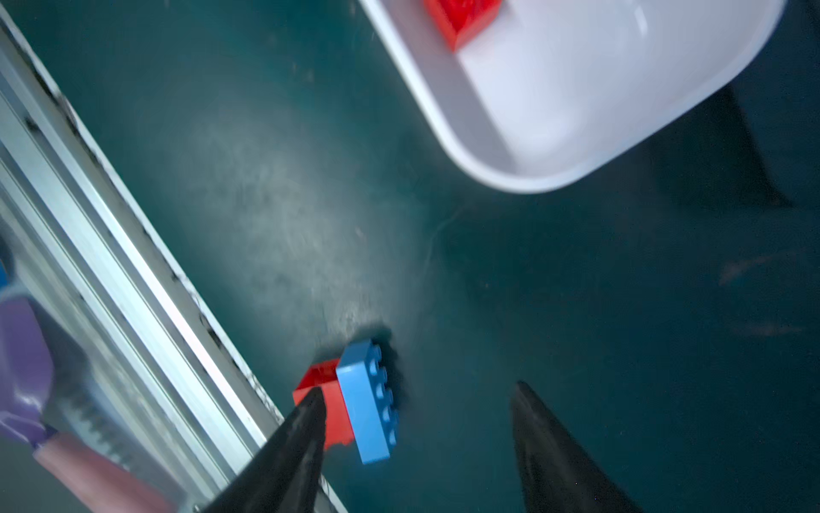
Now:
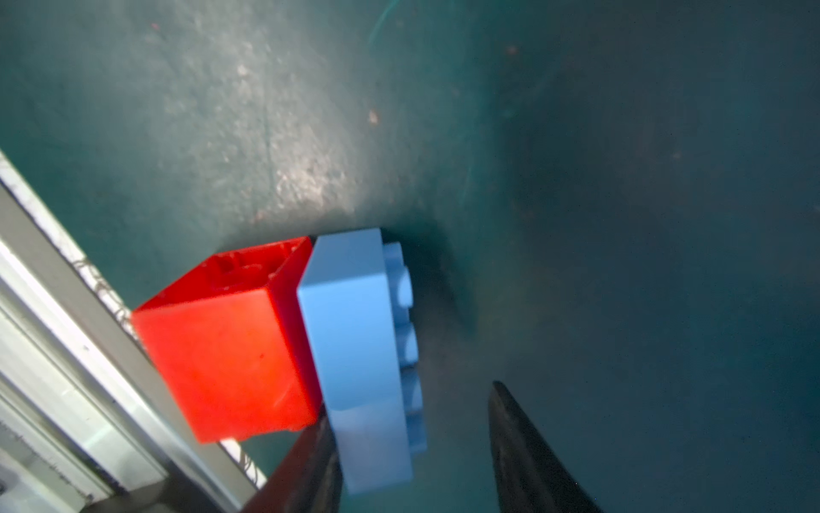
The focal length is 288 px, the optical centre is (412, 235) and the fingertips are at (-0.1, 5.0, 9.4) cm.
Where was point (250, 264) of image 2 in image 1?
[327, 371]
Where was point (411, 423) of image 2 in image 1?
[389, 426]
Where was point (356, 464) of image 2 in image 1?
[364, 449]
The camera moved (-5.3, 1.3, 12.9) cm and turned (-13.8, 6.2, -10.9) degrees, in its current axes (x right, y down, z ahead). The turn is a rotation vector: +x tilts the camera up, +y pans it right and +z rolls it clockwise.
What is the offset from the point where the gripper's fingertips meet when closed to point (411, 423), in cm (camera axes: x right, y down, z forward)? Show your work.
Match in image 1: (389, 426)
Lens distortion: small, but non-square pixels can throw off triangulation
Depth by eye ≈ 7.8 cm
Right of the camera ≈ 0.0 cm
Down from the camera ≈ 4.8 cm
From the fingertips = (right, down, depth) - fingertips = (0.0, 4.8, 7.8) - (-0.1, 5.0, 9.4) = (0.1, -0.2, -1.6) cm
Between the fingers? maybe
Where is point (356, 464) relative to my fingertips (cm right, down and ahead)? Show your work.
Match in image 1: (364, 449)
Lens distortion: small, but non-square pixels can throw off triangulation
Depth by eye ≈ 7.5 cm
Right of the camera ≈ -1.5 cm
Down from the camera ≈ 5.6 cm
From the fingertips = (right, down, depth) - fingertips = (-1.5, 5.6, 7.5) - (-0.1, 5.0, 9.4) = (-1.4, 0.6, -1.9) cm
Between the fingers? yes
